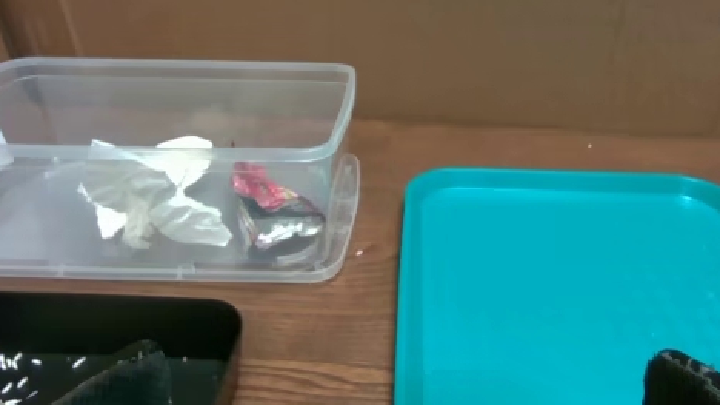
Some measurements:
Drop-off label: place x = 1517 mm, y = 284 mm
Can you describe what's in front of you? A wooden surface holds a clear plastic container with crumpled white material and a shiny wrapper inside, next to a flat, rounded-corner tray. At the lower left is a dark container with small white grains in it, and a brown panel stands behind everything. Dark gripper tips show at the bottom edge.
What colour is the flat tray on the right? The tray on the right is teal.
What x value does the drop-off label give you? The label gives an x value of 1517 mm.
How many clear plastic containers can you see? One clear container.
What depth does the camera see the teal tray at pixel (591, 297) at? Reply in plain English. Seen from the camera, the teal tray at pixel (591, 297) lies at a depth of 34.0cm.
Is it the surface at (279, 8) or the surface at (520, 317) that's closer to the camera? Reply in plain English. Of the surface at (279, 8) and the surface at (520, 317), the shallower in depth is the surface at (520, 317).
